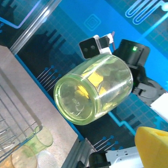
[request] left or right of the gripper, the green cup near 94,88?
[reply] Pretty sure it's right.
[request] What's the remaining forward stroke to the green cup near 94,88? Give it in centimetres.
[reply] 6.3cm.
